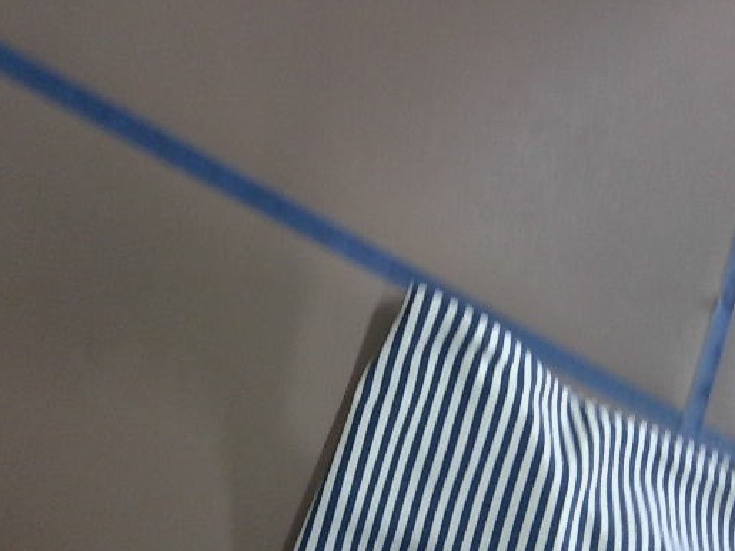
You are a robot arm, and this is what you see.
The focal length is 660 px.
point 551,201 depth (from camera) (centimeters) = 29
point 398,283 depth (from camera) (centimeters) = 26
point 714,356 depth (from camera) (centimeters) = 30
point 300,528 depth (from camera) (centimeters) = 24
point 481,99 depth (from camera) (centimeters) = 28
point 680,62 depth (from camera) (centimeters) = 31
